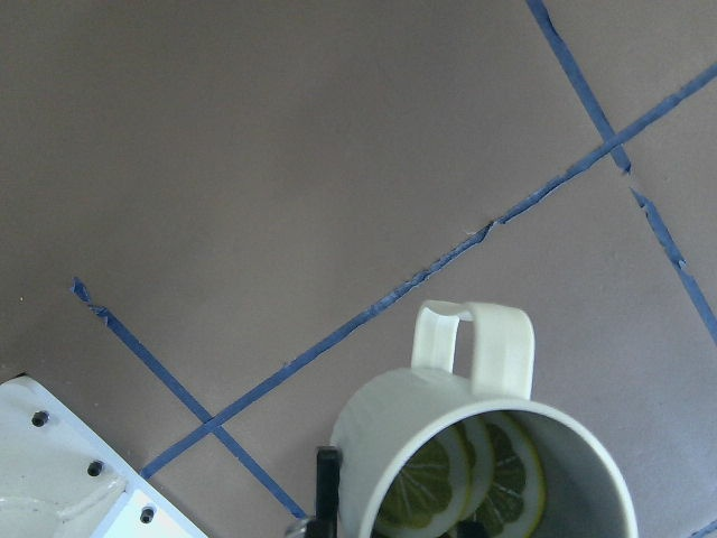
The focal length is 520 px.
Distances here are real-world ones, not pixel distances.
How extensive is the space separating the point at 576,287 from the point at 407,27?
245 mm

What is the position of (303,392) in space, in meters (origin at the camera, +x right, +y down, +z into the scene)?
(-0.047, 0.102, 0.441)

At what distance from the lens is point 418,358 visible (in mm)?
260

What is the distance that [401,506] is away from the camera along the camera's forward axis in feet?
0.691

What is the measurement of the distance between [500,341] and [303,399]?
0.269 m

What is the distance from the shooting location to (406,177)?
0.398 m

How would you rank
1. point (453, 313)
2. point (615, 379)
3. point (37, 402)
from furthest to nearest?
point (615, 379)
point (37, 402)
point (453, 313)

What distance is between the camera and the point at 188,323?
0.417 m

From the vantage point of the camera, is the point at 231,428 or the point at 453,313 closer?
the point at 453,313

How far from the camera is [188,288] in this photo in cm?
41.0

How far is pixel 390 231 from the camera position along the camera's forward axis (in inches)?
16.10

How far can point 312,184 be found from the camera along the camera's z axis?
1.296ft

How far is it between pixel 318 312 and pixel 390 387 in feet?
0.682

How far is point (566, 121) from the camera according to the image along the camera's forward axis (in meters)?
0.394

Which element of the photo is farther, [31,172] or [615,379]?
[615,379]

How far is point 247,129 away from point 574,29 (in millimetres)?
248

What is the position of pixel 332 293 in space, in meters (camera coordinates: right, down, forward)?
(-0.022, 0.017, 0.419)

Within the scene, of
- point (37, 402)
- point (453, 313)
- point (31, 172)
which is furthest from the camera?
point (37, 402)

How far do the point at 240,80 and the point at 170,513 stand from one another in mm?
371

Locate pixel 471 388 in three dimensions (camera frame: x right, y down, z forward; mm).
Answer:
(44, 46, 204)

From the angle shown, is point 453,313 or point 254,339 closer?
point 453,313

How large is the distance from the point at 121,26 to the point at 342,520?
1.135 feet

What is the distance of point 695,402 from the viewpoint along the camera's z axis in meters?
0.472
